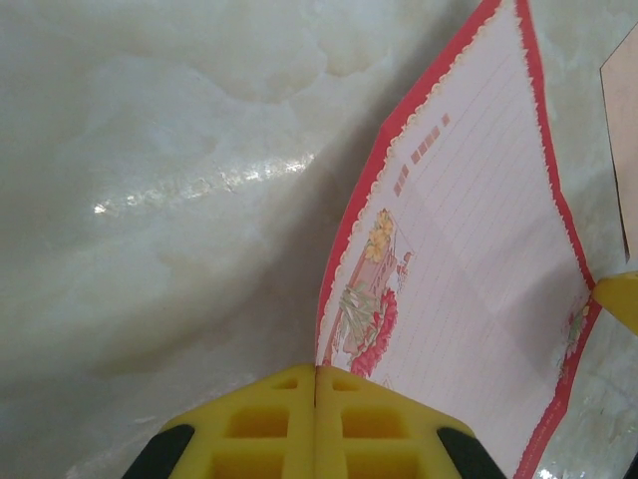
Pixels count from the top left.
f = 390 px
Q1. Is the spot at pixel 371,265 nearer the camera than the letter located at 469,230, or is it the reverse?
A1. The spot at pixel 371,265

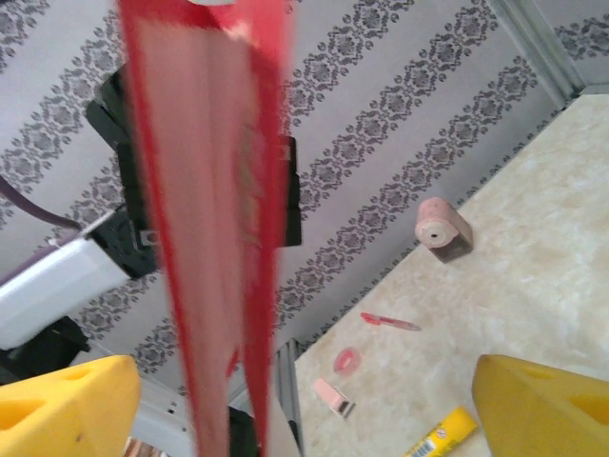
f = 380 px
Q2. Is the pink roll located at 443,228 nearer the camera than the spot at pixel 411,390, or is it the reverse?
A2. The spot at pixel 411,390

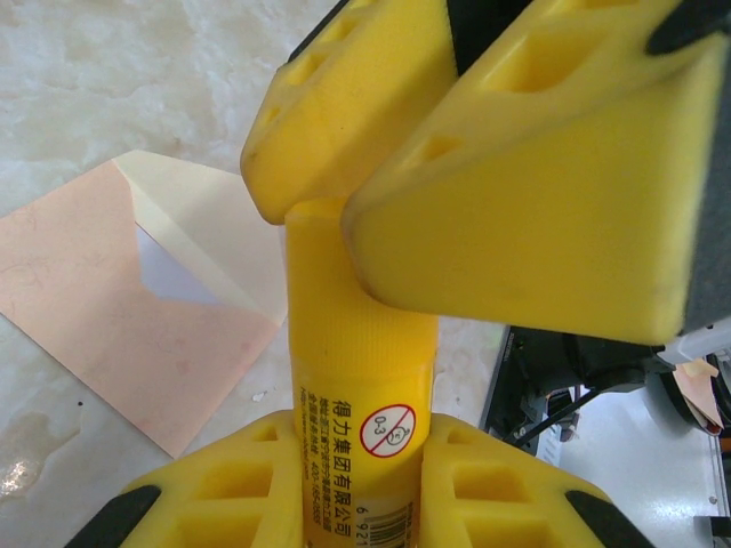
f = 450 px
Q3. Is the peach envelope located at 103,308 nearer the camera than the spot at pixel 29,402, or is it the reverse?
A3. The spot at pixel 29,402

